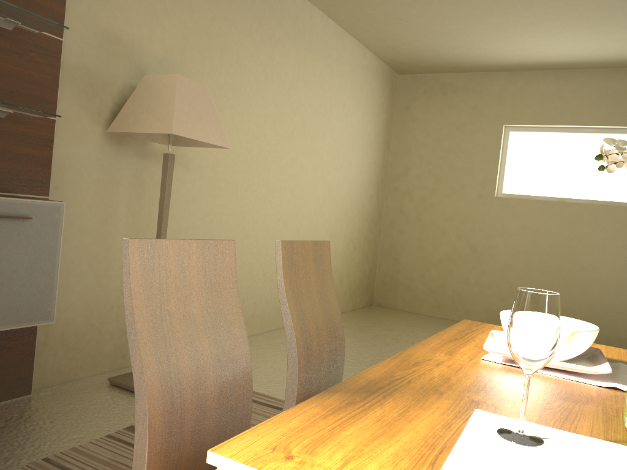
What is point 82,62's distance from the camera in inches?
116

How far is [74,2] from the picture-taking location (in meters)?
2.85

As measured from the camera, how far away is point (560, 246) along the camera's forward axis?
19.7ft

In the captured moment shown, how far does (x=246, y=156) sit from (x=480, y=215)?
3307 mm

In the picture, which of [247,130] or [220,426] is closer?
[220,426]

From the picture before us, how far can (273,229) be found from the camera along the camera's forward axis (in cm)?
479

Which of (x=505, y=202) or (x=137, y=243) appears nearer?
(x=137, y=243)

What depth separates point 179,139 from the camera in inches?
135

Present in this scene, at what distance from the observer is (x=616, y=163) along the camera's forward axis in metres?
1.09

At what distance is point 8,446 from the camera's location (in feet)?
7.46

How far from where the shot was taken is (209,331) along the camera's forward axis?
4.12ft

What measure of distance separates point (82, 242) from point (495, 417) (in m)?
2.69

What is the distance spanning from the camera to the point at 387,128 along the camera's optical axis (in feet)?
22.4

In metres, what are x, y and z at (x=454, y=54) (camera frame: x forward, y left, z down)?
(5.92, -1.54, -1.97)

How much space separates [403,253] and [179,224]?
3.78 meters

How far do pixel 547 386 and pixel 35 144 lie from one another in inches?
101

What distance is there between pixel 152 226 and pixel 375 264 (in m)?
3.95

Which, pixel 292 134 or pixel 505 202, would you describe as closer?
pixel 292 134

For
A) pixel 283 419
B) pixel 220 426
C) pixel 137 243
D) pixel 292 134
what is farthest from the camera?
pixel 292 134

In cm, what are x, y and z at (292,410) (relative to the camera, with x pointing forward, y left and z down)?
(87, 3, 28)

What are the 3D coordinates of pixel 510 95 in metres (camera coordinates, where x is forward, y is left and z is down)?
(6.30, -2.28, -1.62)

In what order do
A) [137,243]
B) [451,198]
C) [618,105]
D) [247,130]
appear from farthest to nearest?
[451,198]
[618,105]
[247,130]
[137,243]

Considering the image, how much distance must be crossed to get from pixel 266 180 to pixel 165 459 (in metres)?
3.62
